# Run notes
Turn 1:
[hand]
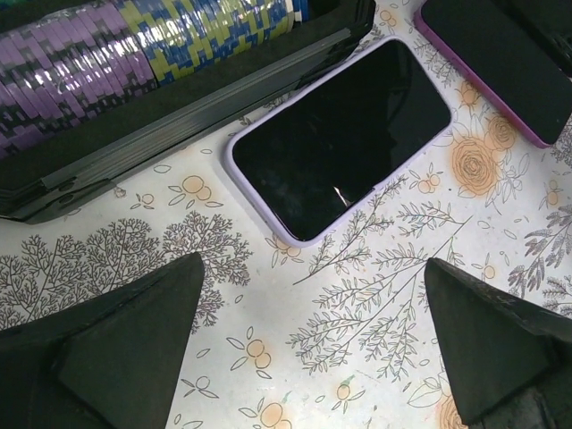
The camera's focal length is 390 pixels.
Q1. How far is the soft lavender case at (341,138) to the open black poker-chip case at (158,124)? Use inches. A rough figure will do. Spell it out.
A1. Four inches.

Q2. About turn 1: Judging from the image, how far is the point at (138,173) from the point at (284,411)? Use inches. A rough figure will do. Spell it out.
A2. Six inches.

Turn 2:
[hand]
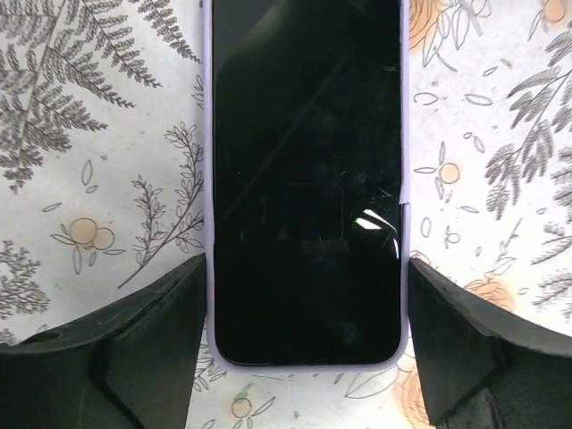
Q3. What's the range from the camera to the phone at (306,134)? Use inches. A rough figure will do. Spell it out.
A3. Six inches.

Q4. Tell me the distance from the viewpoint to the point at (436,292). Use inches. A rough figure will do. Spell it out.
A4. Four inches.

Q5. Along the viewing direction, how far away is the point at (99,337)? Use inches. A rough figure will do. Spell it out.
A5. Three inches.

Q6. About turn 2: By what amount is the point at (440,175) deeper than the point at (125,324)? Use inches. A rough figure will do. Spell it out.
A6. Three inches.

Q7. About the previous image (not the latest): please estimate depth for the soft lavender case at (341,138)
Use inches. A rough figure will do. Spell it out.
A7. Nine inches.

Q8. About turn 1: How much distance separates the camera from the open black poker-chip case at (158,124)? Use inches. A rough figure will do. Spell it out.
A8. Seven inches.

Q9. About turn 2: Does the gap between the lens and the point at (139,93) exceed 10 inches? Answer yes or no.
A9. No.

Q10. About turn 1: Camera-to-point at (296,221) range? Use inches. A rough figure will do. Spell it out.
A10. Eight inches.

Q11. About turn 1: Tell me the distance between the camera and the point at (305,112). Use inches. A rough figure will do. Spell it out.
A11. Nine inches.

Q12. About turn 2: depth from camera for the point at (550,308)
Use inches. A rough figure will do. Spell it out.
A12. Seven inches.

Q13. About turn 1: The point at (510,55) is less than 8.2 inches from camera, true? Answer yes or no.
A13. No.

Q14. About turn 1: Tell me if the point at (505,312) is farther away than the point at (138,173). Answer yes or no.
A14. No.

